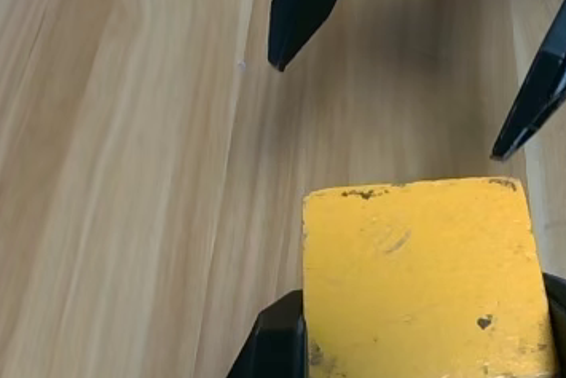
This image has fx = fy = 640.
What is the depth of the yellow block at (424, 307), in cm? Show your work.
Actual size: about 4.1 cm
Opposite edges: (305, 316), (546, 298)
Size in pixels = sqrt((546 - 305)^2 + (316 - 298)^2) = 242 px
Depth = focal length * actual size / size in pixels = 640 * 4.1 / 242 = 10.8 cm
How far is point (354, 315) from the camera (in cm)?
10.8
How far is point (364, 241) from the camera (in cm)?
11.3
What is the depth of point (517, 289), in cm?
10.7
